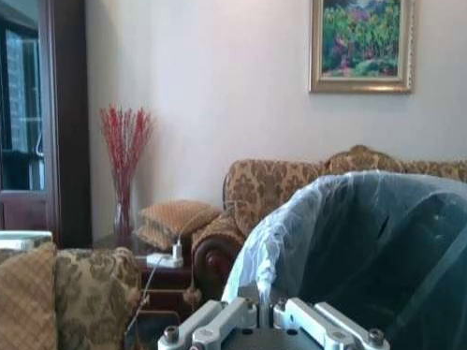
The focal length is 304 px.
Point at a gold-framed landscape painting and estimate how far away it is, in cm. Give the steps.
Pixel: (362, 34)
Endpoints: (311, 34), (413, 36)
Apparent size = sqrt((413 - 311)**2 + (36 - 34)**2) = 102 px
Physical size ~ 81.1 cm
Depth = focal length * physical size / apparent size = 304 * 81.1 / 102 = 241.7 cm
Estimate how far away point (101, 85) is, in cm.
250.4
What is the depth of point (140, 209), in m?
2.519
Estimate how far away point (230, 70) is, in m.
2.477
